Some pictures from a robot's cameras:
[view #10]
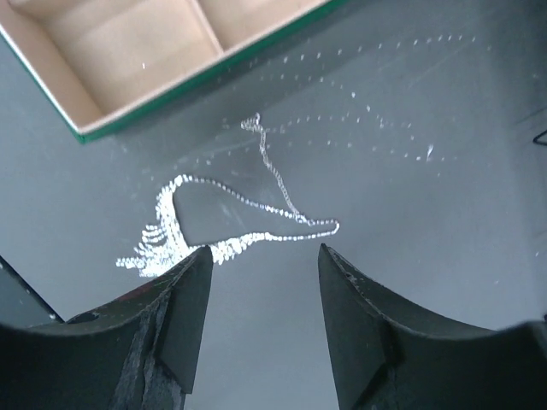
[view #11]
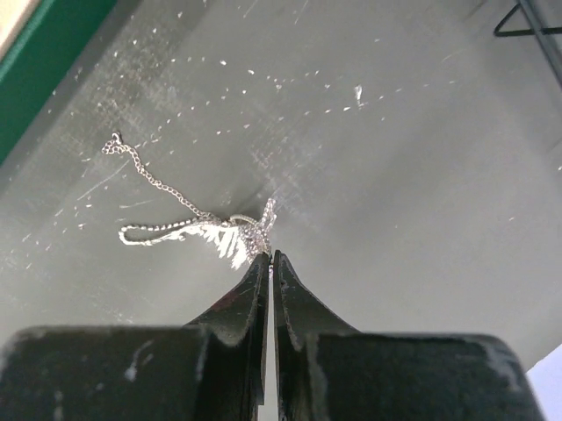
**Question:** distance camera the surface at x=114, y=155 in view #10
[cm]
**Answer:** 22.1

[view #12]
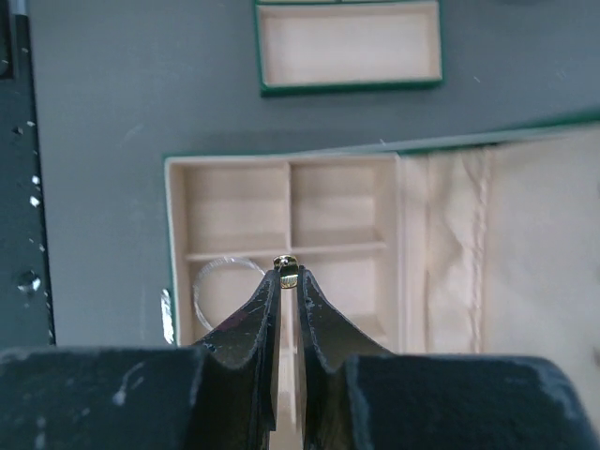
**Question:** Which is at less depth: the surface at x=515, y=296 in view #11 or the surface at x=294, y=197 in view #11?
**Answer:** surface at x=294, y=197 in view #11

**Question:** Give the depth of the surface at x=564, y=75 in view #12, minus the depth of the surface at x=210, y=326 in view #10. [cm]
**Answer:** 7.0

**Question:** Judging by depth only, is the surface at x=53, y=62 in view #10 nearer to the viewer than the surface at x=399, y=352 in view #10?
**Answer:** no

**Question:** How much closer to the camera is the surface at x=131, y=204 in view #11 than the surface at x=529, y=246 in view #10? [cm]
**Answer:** 11.2

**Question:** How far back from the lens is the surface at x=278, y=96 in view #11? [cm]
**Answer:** 19.9

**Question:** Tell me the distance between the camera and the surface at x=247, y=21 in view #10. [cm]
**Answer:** 21.0

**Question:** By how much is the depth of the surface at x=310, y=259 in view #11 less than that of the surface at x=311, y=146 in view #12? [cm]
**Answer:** 7.4

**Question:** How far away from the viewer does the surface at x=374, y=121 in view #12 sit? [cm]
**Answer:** 32.4

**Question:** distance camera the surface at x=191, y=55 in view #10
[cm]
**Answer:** 20.8

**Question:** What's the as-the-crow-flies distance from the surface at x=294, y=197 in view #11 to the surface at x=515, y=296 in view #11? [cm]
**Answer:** 22.4

